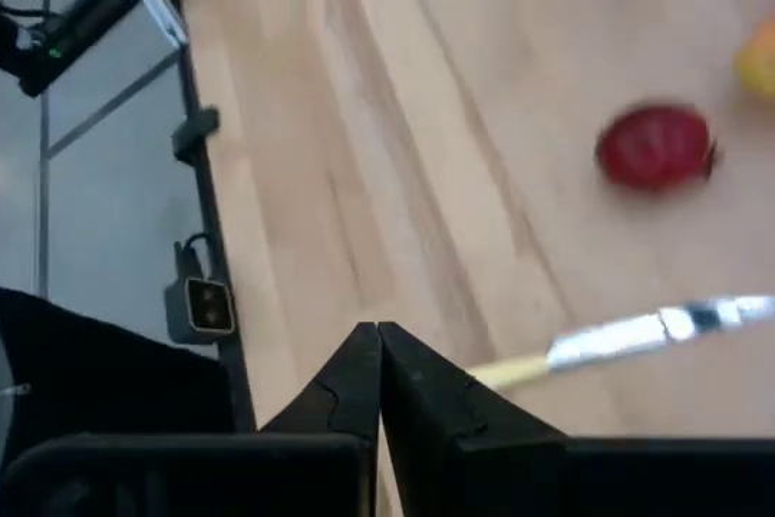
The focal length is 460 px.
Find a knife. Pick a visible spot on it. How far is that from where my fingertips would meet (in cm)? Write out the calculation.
Where the fingertips would meet: pixel (374, 337), depth ≈ 10.9 cm
Knife: pixel (640, 335), depth ≈ 24.5 cm
Ahead = object depth - fingertip depth = 24.5 - 10.9 = 13.6 cm
Right of the fingertips ≈ 15.6 cm
Down from the fingertips ≈ 2.2 cm
Total distance = sqrt(ahead^2 + right^2 + down^2) = sqrt(13.6^2 + 15.6^2 + 2.2^2) = 20.8 cm
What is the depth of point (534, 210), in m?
0.286
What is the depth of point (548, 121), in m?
0.293
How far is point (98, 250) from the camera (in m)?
2.008
